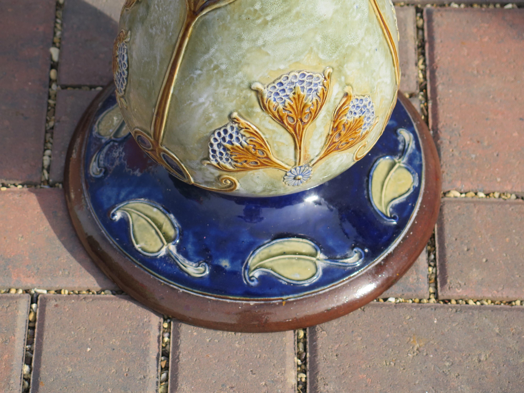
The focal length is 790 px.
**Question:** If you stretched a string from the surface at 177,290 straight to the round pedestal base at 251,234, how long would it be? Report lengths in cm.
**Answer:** ~8.1 cm.

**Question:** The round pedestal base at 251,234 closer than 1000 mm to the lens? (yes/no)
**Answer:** Yes.

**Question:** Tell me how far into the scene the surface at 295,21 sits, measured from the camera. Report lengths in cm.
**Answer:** ~53.3 cm.

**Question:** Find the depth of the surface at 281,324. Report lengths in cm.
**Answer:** ~68.7 cm.

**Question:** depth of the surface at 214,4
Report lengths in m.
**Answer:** ~0.534 m.

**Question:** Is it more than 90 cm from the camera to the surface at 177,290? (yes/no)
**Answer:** No.

